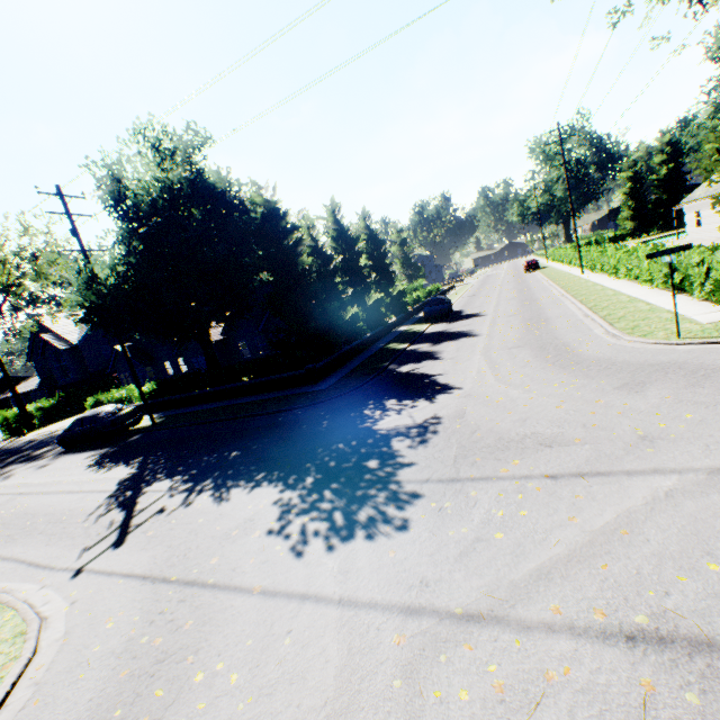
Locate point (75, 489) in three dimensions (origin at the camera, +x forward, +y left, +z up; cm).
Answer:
(1216, 959, -439)

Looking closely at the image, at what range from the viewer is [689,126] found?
5859 cm

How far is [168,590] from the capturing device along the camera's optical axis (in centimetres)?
577

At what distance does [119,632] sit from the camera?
5160 mm

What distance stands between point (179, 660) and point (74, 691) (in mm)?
1333

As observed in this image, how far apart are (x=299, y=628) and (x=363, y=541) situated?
1.51 metres

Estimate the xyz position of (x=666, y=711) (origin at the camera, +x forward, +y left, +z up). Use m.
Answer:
(2.75, -2.35, -2.69)

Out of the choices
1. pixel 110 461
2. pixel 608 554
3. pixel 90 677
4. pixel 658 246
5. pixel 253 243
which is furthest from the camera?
pixel 253 243

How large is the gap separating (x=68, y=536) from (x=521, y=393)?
11960 mm

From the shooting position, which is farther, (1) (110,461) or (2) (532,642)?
(1) (110,461)

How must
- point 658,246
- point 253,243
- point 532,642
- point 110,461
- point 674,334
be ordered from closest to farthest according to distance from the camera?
point 532,642 < point 674,334 < point 110,461 < point 658,246 < point 253,243

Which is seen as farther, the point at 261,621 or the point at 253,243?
the point at 253,243

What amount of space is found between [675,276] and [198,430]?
828 inches

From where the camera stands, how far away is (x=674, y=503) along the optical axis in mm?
4641

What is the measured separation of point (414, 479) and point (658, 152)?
67.8 metres

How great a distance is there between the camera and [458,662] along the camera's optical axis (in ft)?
11.5

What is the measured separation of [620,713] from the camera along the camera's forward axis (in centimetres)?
282

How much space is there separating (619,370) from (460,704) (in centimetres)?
874

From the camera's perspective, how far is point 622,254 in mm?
21422

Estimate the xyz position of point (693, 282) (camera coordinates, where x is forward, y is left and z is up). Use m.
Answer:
(13.34, -12.36, 2.86)

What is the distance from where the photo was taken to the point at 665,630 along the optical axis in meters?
3.28

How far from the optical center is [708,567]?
372 cm

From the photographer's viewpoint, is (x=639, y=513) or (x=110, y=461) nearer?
(x=639, y=513)
